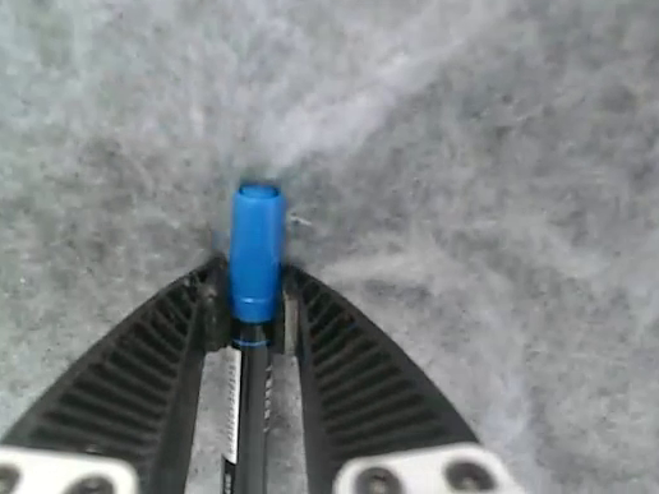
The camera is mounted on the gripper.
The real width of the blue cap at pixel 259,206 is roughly 0.01 m.
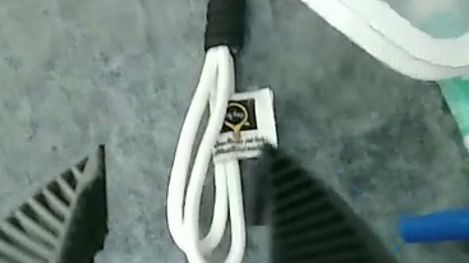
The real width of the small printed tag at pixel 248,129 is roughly 0.02 m.
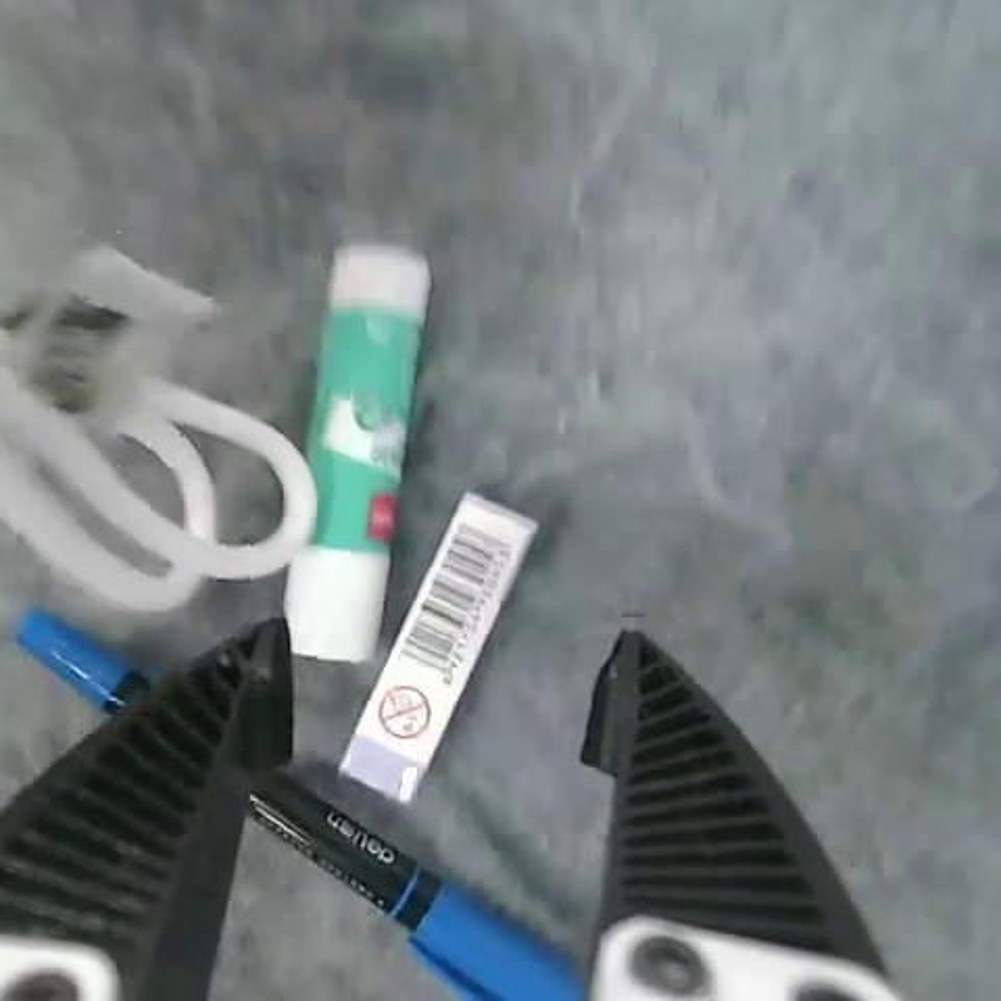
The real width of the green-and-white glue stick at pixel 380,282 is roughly 0.02 m.
